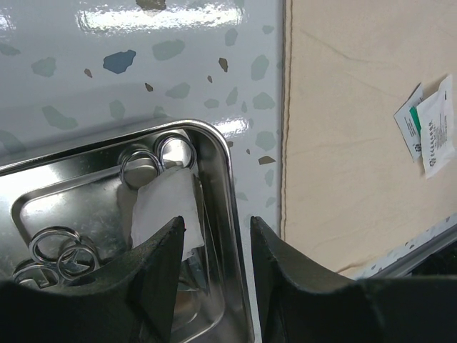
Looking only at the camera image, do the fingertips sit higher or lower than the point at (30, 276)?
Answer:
Higher
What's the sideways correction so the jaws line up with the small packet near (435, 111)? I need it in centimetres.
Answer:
25 centimetres to the right
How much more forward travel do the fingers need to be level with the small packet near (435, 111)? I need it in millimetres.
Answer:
About 188 millimetres
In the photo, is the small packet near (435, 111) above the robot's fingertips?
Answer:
Yes
